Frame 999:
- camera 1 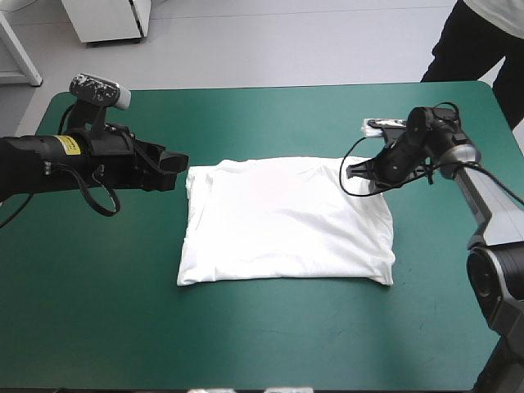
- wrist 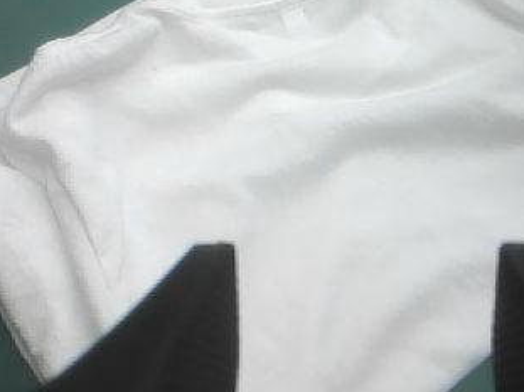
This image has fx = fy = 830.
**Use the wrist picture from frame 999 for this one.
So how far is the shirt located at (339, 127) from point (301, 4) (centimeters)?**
8.7 cm

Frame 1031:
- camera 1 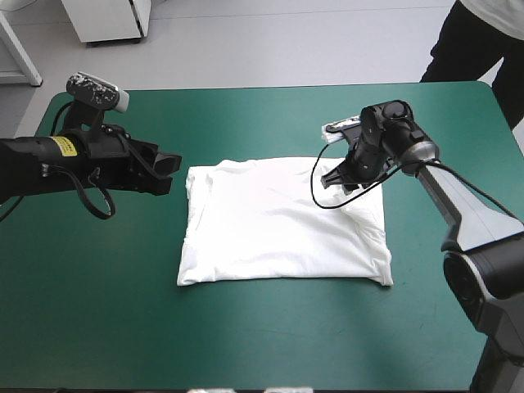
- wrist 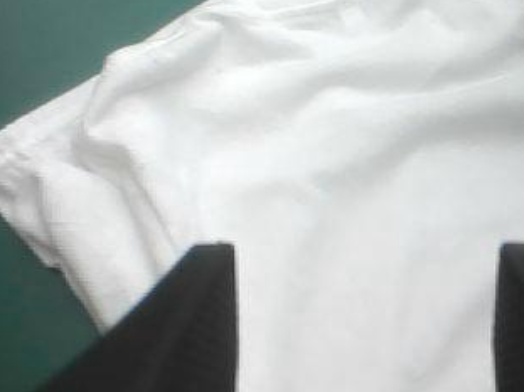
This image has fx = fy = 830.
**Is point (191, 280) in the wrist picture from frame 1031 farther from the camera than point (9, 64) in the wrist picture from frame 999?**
no

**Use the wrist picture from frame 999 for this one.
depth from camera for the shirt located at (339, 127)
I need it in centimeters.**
49.9 cm

